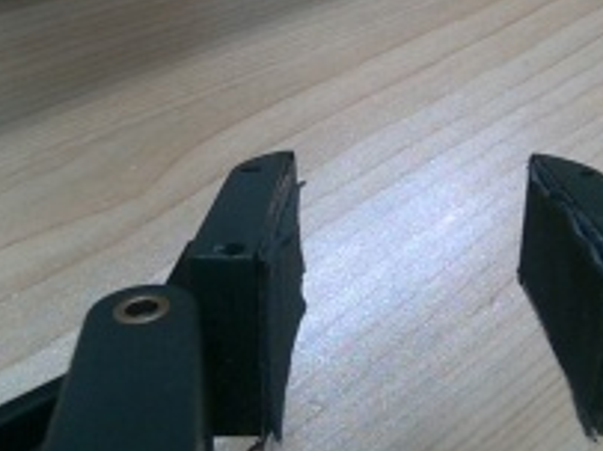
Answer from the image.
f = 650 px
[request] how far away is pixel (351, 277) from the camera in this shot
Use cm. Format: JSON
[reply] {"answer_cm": 15.1}
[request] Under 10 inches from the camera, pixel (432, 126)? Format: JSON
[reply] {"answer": true}
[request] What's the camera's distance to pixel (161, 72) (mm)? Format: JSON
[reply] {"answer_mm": 177}
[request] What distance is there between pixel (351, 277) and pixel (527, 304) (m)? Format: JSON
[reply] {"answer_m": 0.043}
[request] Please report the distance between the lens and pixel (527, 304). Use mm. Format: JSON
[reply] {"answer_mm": 151}
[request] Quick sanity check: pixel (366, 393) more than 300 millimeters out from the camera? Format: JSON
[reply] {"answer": false}
